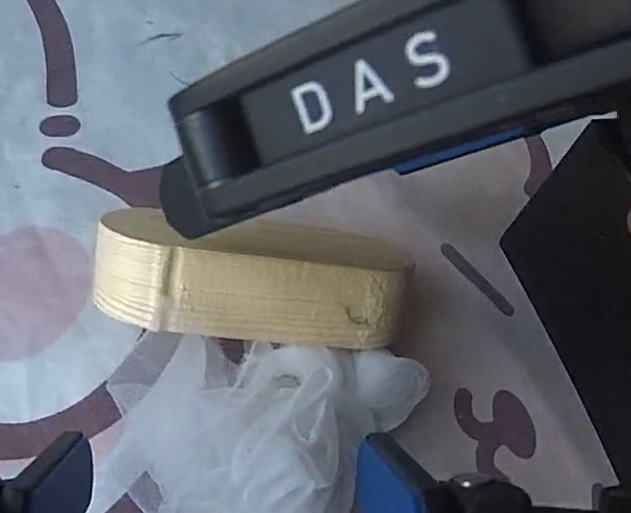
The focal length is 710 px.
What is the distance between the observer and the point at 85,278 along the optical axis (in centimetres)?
21.0

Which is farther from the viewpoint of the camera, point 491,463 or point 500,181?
point 500,181

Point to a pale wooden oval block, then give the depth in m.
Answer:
[256,290], 0.184 m

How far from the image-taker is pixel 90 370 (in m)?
0.194

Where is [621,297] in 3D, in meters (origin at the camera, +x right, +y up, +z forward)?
(0.102, -0.013, 0.219)

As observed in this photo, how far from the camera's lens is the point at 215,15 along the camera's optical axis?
0.304 m

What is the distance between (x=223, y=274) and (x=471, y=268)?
0.372 ft

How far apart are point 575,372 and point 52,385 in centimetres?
17.8

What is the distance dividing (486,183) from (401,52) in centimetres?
20.3

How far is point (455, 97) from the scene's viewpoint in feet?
0.308

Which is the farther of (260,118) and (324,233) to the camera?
(324,233)

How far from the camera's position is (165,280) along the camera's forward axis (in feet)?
0.584

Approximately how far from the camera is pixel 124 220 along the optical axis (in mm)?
191

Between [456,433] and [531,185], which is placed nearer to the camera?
[456,433]

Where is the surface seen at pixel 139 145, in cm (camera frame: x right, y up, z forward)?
(-6.3, 4.0, 24.7)

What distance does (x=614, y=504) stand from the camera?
91mm

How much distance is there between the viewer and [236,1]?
316 mm

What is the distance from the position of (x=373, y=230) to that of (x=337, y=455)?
11.0 centimetres
